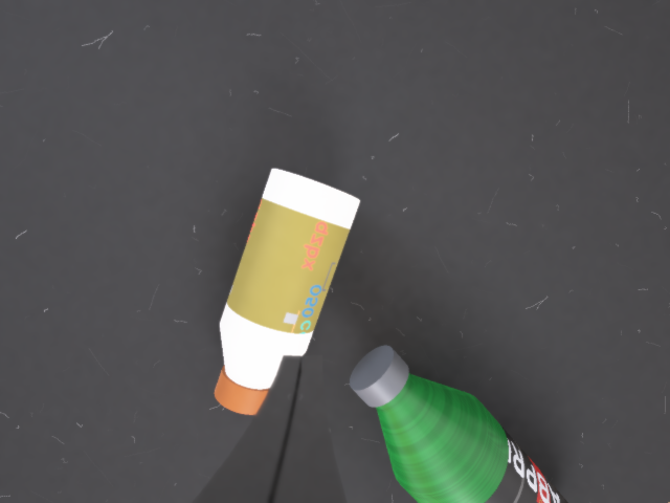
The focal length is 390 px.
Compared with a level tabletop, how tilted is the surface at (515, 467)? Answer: around 45°
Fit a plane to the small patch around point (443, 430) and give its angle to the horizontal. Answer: around 32°
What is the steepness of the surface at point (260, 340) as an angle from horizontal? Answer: around 7°
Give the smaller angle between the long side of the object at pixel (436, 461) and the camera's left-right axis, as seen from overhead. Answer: around 49°
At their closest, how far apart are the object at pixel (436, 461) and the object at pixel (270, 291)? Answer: around 1.2in
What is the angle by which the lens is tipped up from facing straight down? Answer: around 11°
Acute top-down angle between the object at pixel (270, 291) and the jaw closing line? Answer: around 71°
